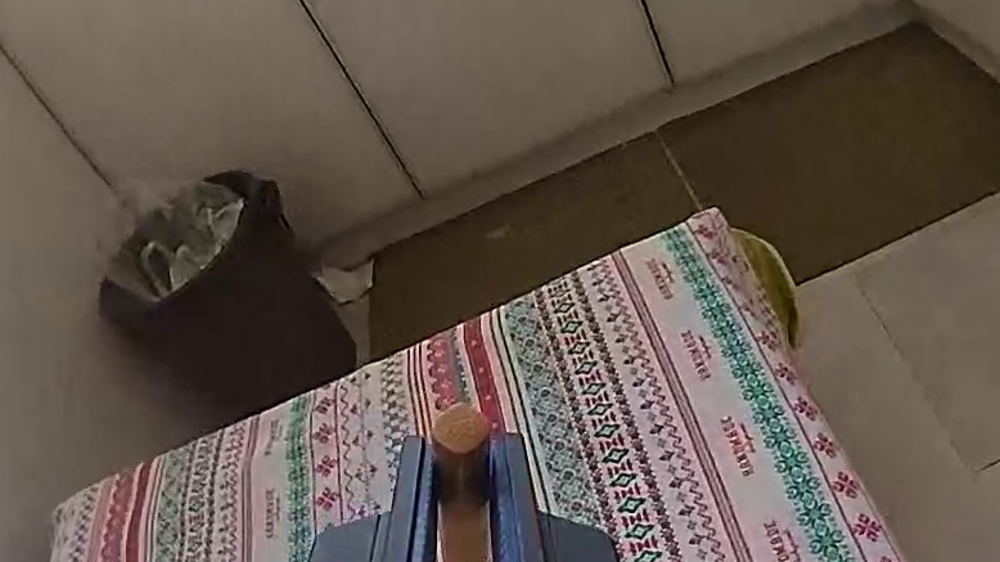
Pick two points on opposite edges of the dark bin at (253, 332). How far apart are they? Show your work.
Real span ≈ 24.9 cm
Edges: (139, 343), (308, 260)
Span in pixels = √((308 − 139)² + (343 − 260)²) = 188 px
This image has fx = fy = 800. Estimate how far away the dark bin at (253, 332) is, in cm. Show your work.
Depth = focal length × real span / span in pixels = 800 × 24.9 / 188 = 106.0 cm
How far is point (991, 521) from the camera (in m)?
0.576
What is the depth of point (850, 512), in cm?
36.4
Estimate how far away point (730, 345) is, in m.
0.466
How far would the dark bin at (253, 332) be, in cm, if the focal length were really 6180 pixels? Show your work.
Depth = focal length × real span / span in pixels = 6180 × 24.9 / 188 = 818.5 cm
